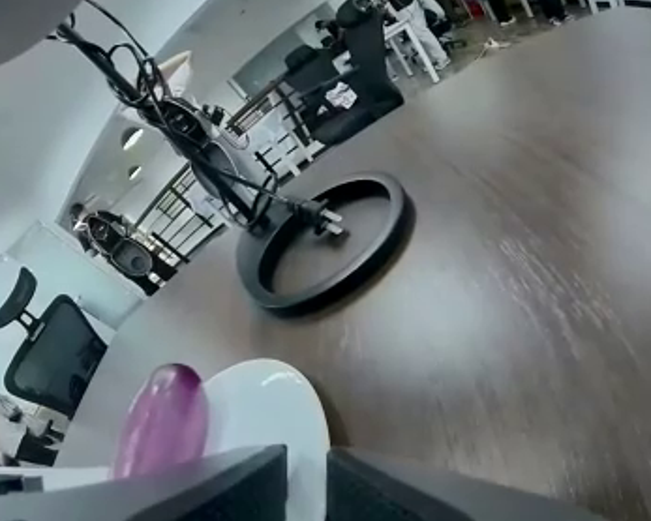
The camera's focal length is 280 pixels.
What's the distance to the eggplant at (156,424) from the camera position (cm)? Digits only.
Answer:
12.5
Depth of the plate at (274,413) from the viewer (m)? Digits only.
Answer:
0.133
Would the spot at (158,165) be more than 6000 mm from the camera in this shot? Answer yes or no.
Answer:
no
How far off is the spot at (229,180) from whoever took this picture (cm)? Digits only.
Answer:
28.8
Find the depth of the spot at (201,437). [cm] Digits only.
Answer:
13.4
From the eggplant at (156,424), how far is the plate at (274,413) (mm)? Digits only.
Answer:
69
